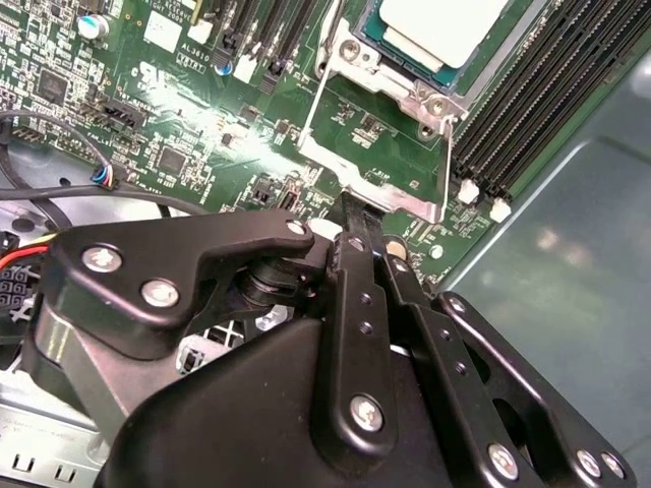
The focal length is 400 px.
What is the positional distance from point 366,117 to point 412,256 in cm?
8.4

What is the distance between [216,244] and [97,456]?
161 mm

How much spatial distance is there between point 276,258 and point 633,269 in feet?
0.418

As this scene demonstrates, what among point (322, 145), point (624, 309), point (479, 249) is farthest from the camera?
point (479, 249)

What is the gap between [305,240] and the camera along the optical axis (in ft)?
0.365

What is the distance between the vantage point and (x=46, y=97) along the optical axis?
0.180m

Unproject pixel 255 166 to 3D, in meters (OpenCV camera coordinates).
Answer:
(-0.034, -0.037, 0.200)

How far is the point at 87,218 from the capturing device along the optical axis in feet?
0.750

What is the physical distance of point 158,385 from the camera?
6.6 centimetres

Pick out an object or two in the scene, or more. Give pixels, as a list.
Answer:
- cpu cover (387, 187)

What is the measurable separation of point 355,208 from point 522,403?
0.086 meters

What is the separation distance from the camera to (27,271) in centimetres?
20.5

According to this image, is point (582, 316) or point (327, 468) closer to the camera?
point (327, 468)

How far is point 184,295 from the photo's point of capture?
7.1 centimetres

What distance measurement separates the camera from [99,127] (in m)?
0.188

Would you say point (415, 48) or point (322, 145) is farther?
point (322, 145)

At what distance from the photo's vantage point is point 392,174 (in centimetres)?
20.3

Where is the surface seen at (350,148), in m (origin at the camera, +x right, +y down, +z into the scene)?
(0.013, -0.045, 0.196)
